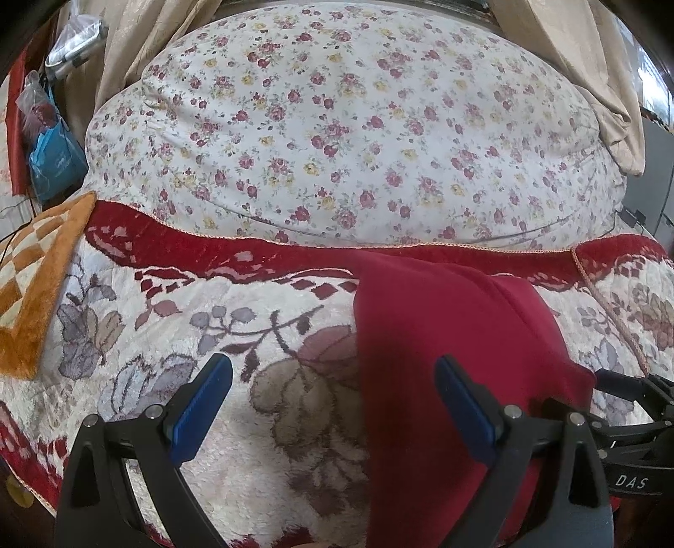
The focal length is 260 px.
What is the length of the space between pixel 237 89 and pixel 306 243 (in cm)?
35.0

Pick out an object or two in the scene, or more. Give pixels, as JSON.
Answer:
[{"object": "orange checked mat", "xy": [37, 278]}]

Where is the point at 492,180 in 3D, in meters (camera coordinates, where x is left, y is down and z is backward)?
(-0.310, -0.199, -0.407)

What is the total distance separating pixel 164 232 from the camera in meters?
0.399

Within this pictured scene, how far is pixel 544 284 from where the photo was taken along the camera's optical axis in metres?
0.344

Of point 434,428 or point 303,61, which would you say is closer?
point 434,428

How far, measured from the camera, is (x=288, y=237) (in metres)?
0.445

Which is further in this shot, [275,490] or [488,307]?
[488,307]

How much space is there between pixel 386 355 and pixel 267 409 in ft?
0.338

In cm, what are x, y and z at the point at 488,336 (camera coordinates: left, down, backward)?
(-11.0, 3.8, -15.6)

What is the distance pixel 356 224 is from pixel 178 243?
31.9 centimetres

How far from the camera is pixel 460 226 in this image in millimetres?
423

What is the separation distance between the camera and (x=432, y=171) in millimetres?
406

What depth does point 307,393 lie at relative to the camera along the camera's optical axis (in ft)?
0.643

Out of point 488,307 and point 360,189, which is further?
point 360,189

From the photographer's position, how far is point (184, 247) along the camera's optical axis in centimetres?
40.2

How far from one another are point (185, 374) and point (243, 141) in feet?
1.358

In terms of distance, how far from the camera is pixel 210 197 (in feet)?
1.355
